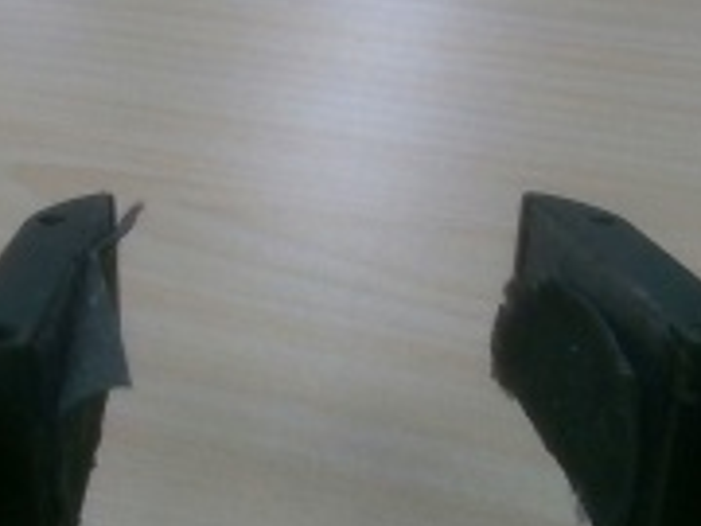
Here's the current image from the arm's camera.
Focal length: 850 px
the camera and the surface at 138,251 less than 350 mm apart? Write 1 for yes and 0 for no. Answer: 1
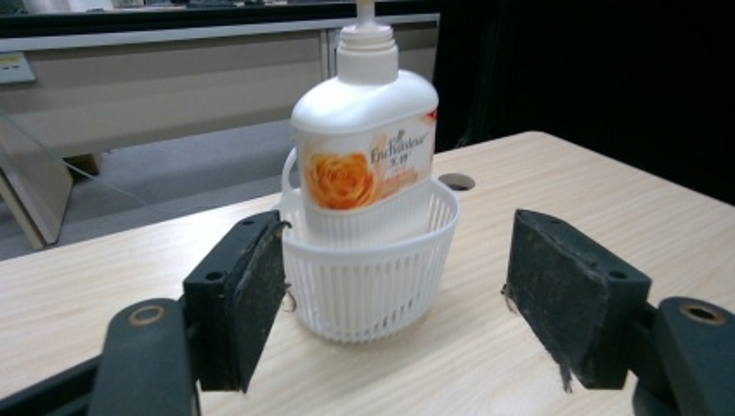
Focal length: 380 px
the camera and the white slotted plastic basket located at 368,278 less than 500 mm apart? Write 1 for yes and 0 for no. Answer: 1
